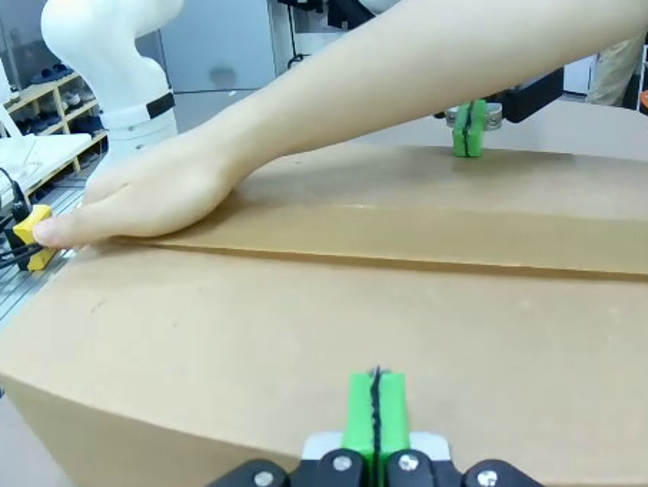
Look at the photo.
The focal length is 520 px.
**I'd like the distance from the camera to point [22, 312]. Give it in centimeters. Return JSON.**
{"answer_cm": 23}

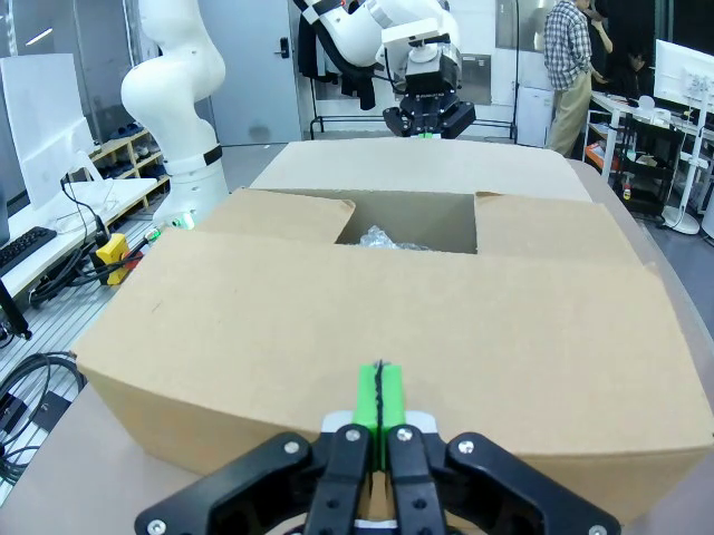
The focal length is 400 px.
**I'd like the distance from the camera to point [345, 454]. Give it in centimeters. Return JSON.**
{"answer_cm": 10}

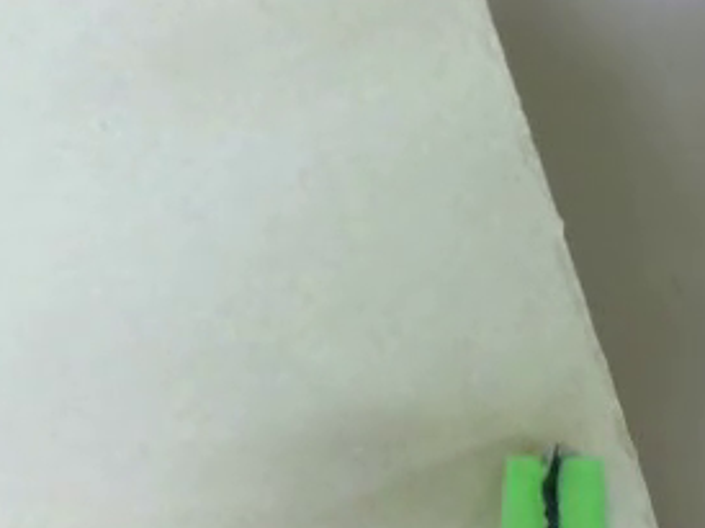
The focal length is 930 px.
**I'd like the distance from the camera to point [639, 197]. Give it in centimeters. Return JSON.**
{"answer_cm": 20}

